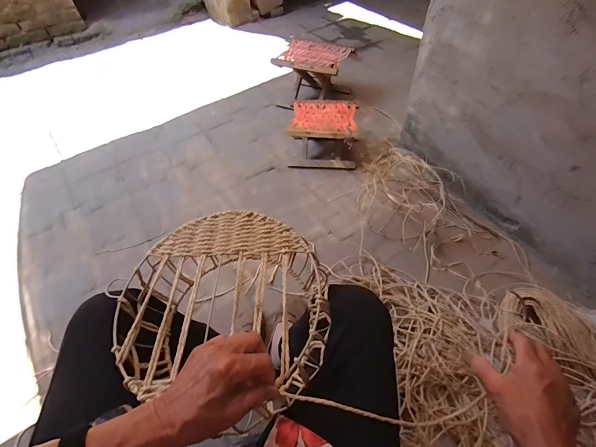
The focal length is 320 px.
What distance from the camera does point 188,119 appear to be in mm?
1637

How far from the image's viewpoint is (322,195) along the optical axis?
125.0cm

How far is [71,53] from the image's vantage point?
7.344 ft

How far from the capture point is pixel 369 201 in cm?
107.9

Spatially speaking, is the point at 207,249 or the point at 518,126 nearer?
the point at 207,249

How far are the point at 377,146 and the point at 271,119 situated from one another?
21.01 inches

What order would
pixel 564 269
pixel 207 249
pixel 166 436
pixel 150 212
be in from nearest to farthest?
pixel 166 436
pixel 207 249
pixel 564 269
pixel 150 212

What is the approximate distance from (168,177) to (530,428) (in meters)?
1.34

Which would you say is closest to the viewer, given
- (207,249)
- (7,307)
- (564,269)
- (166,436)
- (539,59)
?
(166,436)

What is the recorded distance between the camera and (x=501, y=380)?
1.154 ft

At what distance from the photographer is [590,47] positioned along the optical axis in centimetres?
69.8

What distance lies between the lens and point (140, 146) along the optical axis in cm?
145.9

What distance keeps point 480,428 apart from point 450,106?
911mm

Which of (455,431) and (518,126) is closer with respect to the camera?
(455,431)

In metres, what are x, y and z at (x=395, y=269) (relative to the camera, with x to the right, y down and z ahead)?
(0.318, 0.151, 1.036)

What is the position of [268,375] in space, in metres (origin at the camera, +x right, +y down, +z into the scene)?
(-0.031, 0.160, 0.336)

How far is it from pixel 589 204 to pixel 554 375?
2.458ft

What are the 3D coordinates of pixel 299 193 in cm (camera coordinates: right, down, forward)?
(0.4, -11.7, 125.7)

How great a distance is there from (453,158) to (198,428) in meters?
1.17

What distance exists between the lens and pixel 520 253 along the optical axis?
1.08 meters

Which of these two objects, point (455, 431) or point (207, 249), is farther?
point (455, 431)

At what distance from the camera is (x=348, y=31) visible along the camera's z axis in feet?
7.21

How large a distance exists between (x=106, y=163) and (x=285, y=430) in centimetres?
138.1
